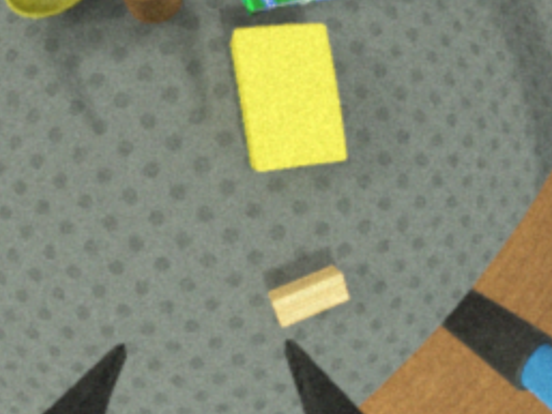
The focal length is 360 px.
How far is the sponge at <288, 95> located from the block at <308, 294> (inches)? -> About 6.2 inches apart.
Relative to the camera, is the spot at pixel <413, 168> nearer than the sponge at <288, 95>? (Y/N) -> N.
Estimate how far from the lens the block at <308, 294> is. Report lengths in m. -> That's 0.292 metres.
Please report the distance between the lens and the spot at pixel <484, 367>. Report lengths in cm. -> The depth is 135.0 centimetres.
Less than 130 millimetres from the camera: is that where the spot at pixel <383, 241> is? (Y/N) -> N.
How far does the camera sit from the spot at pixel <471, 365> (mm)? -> Maybe 1327 millimetres.
